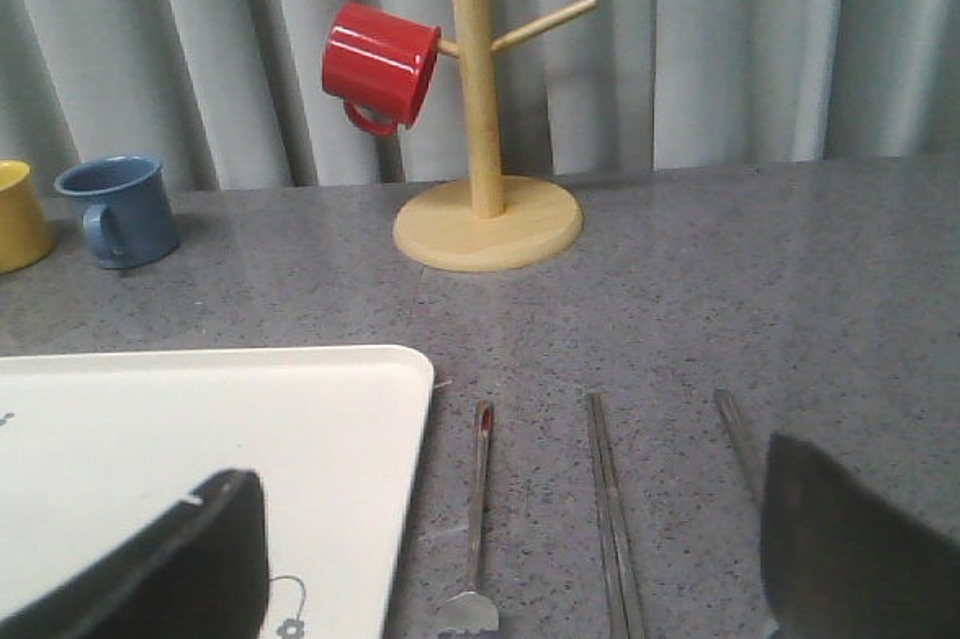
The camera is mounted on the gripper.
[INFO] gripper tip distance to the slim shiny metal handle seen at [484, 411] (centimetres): 33.1
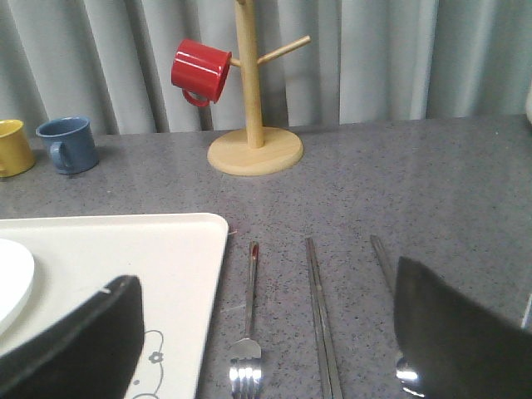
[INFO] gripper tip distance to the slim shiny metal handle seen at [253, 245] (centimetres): 33.4
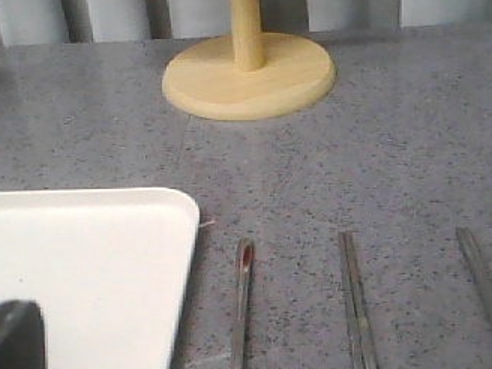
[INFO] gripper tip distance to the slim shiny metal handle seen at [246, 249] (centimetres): 33.1
